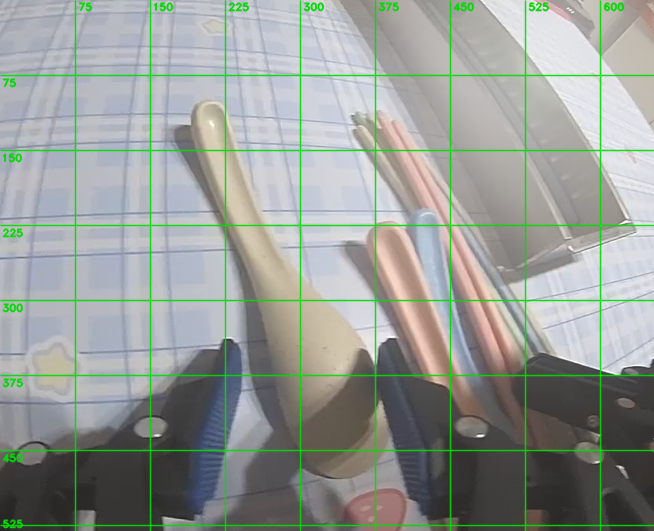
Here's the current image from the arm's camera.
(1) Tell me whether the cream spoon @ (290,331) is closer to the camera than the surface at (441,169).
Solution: yes
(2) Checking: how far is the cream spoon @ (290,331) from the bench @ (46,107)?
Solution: 14.2 centimeters
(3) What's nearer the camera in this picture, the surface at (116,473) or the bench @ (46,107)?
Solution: the surface at (116,473)
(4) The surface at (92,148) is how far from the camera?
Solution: 13.8 centimeters
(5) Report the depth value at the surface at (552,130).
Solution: 23.4 centimeters
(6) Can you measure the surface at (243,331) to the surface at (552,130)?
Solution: 23.5 centimeters
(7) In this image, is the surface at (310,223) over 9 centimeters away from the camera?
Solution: yes
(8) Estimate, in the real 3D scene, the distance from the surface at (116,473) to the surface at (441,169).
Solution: 19.6 centimeters
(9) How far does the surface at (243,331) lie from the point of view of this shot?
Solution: 13.3 centimeters
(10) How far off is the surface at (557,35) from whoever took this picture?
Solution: 44.4 centimeters
